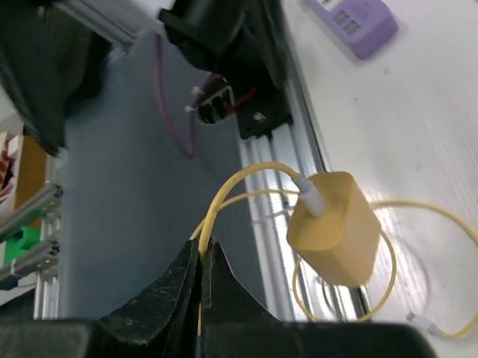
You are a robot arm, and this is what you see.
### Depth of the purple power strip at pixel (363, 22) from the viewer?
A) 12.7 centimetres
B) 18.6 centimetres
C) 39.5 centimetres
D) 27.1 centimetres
C)

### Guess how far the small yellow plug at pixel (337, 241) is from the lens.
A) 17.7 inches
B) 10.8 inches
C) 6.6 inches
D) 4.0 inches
C)

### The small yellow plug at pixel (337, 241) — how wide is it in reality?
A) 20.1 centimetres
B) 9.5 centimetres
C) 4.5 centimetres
C)

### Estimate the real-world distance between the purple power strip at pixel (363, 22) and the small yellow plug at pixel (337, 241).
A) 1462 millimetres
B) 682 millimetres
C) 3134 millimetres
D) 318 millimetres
D)

